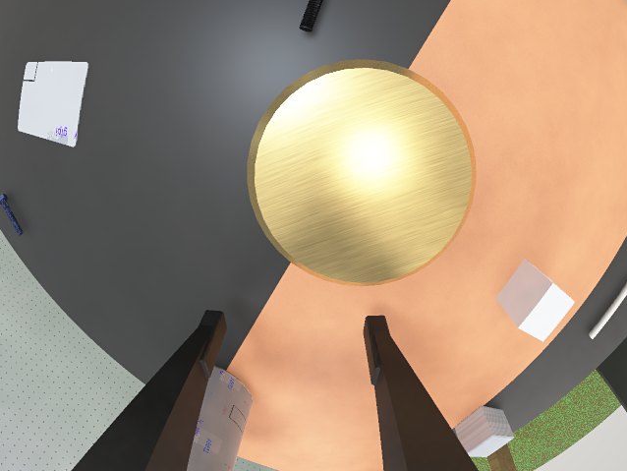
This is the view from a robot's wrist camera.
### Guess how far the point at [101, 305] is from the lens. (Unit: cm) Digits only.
17.5

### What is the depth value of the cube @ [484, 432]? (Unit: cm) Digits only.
16.2

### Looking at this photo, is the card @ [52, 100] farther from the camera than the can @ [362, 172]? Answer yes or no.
yes

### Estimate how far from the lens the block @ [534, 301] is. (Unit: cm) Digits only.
11.5

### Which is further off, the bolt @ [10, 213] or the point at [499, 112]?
bolt @ [10, 213]

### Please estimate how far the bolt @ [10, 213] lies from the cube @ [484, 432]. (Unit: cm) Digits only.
43.6

